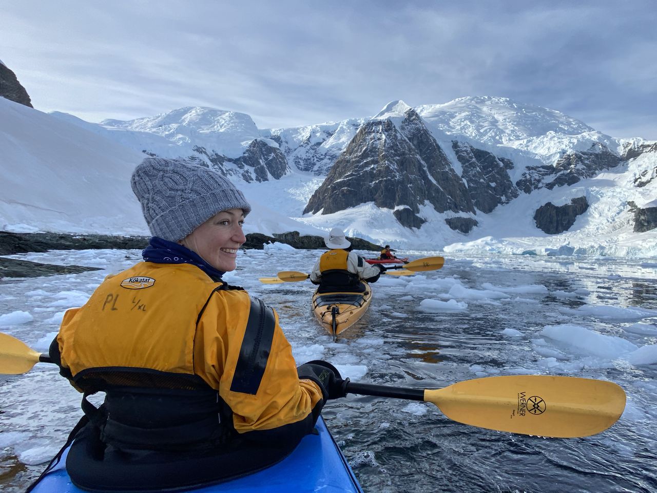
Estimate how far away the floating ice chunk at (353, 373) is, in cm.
399.8
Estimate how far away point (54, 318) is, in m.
5.562
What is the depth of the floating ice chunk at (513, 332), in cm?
595.3
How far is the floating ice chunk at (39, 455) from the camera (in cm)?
234.0
